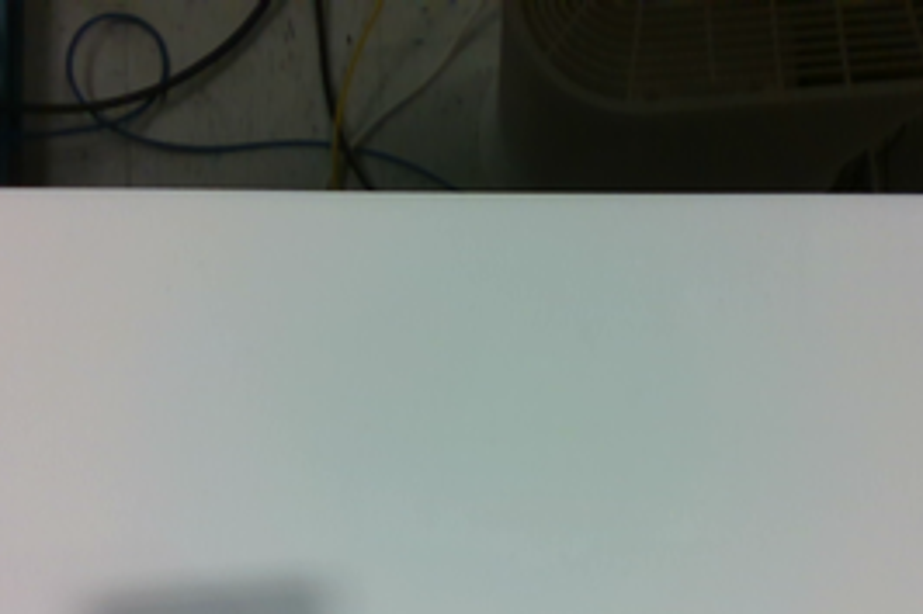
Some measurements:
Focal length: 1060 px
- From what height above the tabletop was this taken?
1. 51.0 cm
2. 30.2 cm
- 2
